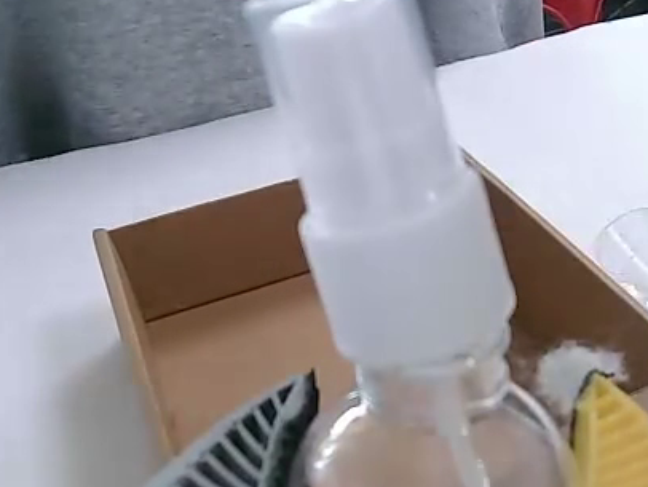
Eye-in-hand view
**Question:** How far away does the open box at (198, 275) sit from the point where this was shot?
**Answer:** 0.337 m

**Question:** Please tell me the depth of the spot at pixel (224, 162) as seen from the camera.
**Answer:** 0.460 m

**Question:** From this vantage point, how far off is the spot at pixel (506, 120)?
**Answer:** 0.459 m

**Question:** Range to the spot at pixel (335, 238)?
**Answer:** 0.090 m

**Question:** what depth is the spot at pixel (106, 364) at
**Answer:** 0.320 m

**Question:** Nearer to camera: the spot at pixel (399, 312), or the spot at pixel (224, 146)?
**Answer:** the spot at pixel (399, 312)

**Question:** Find the distance between the spot at pixel (618, 331) and the camera.
**Answer:** 0.244 m

